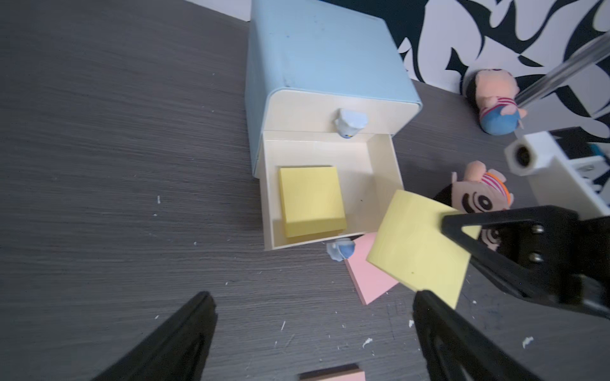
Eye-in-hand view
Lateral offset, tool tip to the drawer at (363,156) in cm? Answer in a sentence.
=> Laterally, the drawer lies away from the gripper tips by 7.8 centimetres to the right.
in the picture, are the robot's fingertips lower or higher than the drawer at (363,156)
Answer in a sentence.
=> In the picture, the robot's fingertips appear lower than the drawer at (363,156).
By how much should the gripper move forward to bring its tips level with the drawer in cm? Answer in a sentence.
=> Moving straight along its axis, the tool tip reaches the level of the drawer after 23.2 centimetres.
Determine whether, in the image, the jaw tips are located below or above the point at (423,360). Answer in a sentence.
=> The jaw tips appear above the point at (423,360) in the image.
